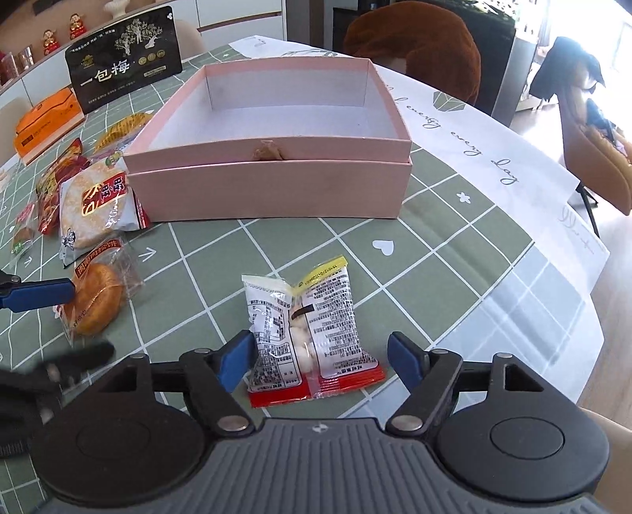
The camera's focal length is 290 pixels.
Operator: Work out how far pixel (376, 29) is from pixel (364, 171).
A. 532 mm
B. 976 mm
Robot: B. 976 mm
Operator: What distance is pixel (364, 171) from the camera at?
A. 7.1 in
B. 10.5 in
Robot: A. 7.1 in
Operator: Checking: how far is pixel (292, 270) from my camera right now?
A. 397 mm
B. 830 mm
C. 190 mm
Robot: C. 190 mm
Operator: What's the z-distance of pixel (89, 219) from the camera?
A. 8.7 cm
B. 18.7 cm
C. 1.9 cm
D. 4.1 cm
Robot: B. 18.7 cm
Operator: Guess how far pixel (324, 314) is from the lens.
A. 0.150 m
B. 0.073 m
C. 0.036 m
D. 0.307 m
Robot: A. 0.150 m
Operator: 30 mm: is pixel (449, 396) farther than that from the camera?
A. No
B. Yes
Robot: B. Yes
